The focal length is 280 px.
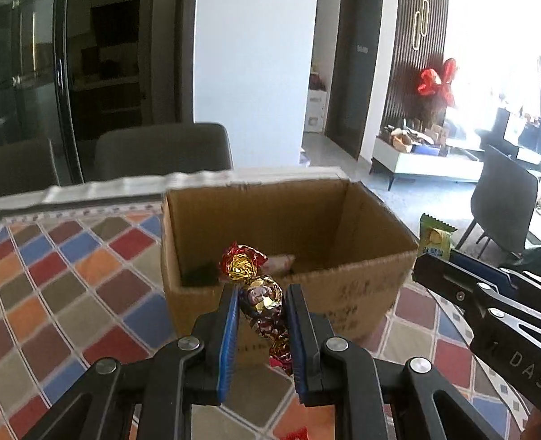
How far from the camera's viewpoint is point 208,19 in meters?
1.016

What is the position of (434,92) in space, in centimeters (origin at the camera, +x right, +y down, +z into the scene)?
(158.2, -122.2, 210.8)

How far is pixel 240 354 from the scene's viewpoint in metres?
0.247

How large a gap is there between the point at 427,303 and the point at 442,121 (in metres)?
2.707

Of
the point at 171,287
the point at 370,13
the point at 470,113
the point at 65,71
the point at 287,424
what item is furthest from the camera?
the point at 470,113

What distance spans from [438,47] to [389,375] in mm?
3041

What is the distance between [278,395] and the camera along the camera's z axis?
0.827 ft

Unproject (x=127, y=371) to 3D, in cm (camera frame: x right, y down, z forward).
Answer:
(-4.3, 4.6, 6.6)

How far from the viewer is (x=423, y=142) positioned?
7.132 ft

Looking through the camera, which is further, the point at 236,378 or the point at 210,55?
the point at 210,55

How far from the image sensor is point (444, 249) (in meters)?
0.146

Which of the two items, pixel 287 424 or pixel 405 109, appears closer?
pixel 287 424

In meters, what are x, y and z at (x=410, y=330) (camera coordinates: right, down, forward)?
(0.196, 0.153, 0.328)

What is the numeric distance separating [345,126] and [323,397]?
3.555 meters

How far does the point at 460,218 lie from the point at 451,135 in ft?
3.491

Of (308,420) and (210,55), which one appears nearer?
(308,420)

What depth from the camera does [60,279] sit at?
13.31 inches

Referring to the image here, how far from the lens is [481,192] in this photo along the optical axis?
3.720ft

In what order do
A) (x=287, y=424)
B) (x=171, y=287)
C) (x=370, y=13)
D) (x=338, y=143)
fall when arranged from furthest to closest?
(x=338, y=143), (x=370, y=13), (x=287, y=424), (x=171, y=287)

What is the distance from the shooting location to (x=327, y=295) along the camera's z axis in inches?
8.75

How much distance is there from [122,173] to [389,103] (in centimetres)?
242.7

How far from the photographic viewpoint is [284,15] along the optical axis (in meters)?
1.092

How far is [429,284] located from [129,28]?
3.564m
